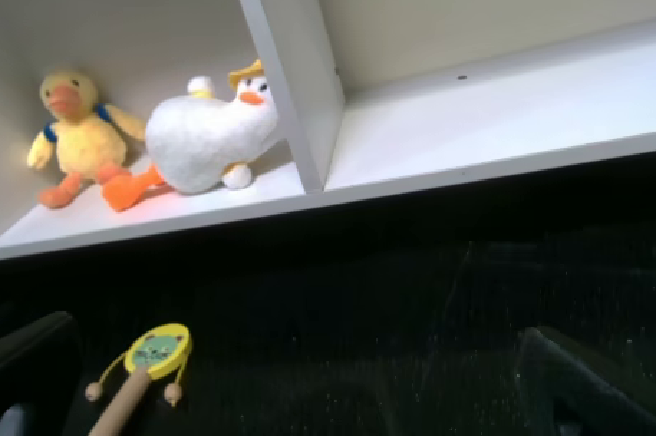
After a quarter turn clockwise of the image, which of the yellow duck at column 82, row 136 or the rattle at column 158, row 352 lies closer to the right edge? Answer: the yellow duck
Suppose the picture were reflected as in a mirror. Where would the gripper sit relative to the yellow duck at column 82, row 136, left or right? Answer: left
